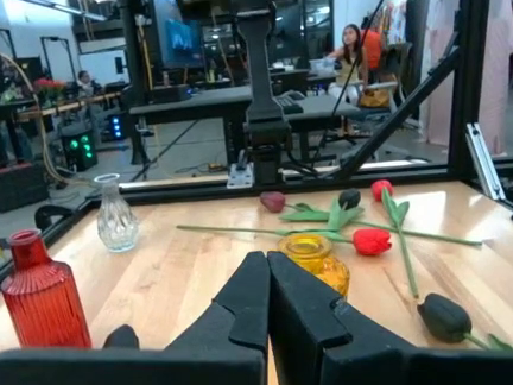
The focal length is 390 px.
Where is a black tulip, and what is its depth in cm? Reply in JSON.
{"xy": [445, 317], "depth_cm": 32.5}
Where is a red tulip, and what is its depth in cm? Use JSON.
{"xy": [372, 243], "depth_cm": 48.2}
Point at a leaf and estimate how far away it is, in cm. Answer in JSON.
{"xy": [335, 215], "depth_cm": 59.7}
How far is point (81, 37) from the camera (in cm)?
547.9
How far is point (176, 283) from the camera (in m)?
0.478
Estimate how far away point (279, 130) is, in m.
0.708
